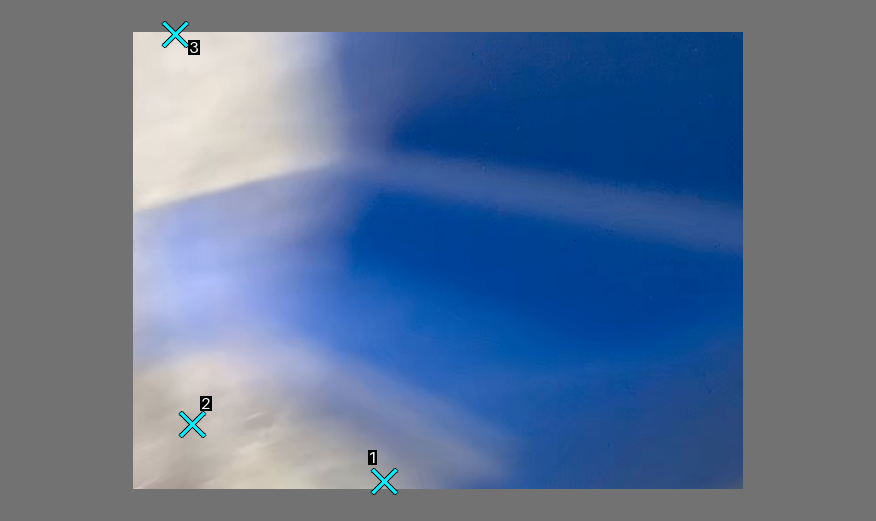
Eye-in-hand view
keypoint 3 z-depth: 176mm
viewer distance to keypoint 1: 135mm
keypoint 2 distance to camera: 194mm
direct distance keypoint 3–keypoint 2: 118mm
